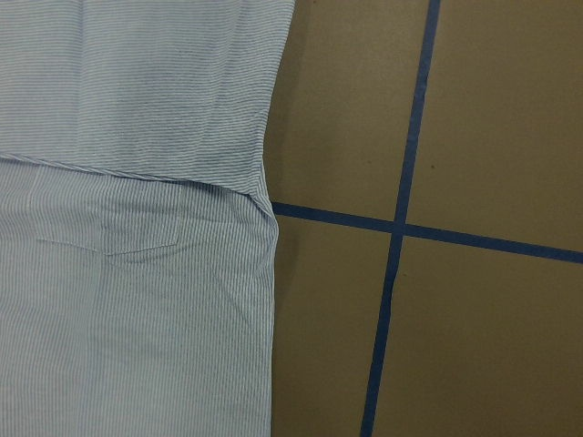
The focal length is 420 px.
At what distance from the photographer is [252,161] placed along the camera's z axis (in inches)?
13.54

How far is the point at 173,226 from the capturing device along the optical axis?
13.56 inches

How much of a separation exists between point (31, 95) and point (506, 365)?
0.45 m

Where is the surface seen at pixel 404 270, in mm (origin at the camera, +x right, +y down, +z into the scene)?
(94, 45, 356)

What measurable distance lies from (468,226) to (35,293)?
36.1 cm

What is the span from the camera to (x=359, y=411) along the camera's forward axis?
34.9cm

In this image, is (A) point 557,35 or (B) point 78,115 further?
(A) point 557,35

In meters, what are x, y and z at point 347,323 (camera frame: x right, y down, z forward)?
(0.046, 0.089, 0.352)

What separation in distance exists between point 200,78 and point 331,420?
0.30 metres

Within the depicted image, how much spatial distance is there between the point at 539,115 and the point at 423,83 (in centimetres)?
10.7

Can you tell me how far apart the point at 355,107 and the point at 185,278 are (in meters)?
0.20

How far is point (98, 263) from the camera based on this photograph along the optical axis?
0.34 metres

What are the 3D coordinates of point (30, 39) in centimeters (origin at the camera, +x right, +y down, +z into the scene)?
(-21.3, -14.4, 34.0)

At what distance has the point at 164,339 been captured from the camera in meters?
0.34

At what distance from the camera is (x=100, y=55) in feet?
1.12

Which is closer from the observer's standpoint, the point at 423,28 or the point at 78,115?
the point at 78,115

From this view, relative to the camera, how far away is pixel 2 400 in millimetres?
327

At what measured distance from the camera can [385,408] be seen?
0.35 m

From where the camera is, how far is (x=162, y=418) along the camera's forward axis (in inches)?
13.23

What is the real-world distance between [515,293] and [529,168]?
109 millimetres

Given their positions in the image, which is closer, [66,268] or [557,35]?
[66,268]
